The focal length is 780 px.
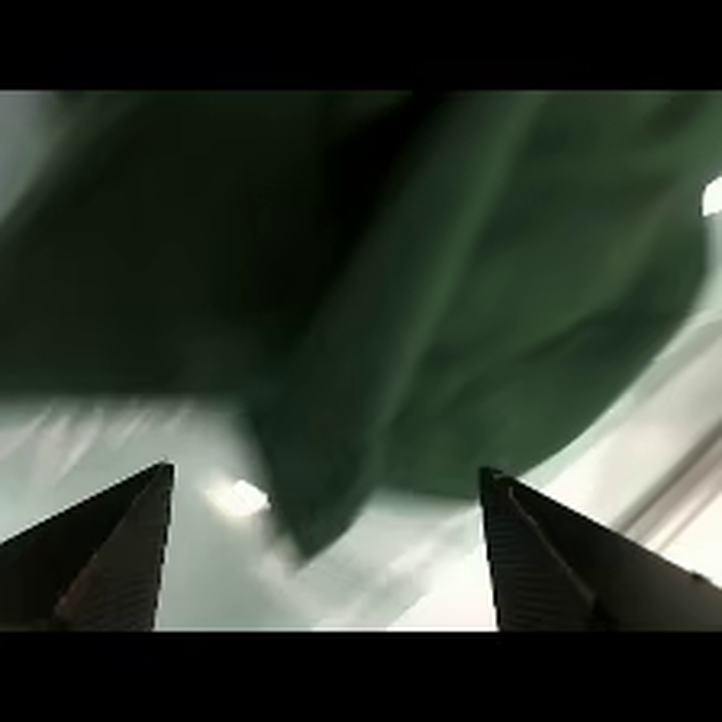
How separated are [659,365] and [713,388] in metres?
0.058

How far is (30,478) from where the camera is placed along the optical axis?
19.9 cm

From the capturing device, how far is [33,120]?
0.185 m

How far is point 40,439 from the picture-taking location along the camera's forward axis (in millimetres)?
199

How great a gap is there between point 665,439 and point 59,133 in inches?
12.61

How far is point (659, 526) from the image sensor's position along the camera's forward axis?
39.9 centimetres

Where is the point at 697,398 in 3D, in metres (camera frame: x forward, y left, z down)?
(0.400, -0.187, 0.013)

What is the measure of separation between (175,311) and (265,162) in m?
0.049

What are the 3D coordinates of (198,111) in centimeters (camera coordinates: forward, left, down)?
(20.4, 3.6, -6.9)

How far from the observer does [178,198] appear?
207 millimetres

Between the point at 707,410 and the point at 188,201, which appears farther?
the point at 707,410

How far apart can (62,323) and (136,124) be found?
5.4 centimetres

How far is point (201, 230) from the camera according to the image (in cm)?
21.3

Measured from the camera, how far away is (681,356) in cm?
38.3

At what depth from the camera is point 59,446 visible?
0.202 m

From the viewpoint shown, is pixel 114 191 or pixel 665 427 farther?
pixel 665 427

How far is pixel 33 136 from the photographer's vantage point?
7.29 inches

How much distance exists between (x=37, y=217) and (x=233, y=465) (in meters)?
0.091

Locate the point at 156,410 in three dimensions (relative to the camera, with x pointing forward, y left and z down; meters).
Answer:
(0.217, 0.050, 0.010)

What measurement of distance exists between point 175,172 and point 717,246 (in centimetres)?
28.4
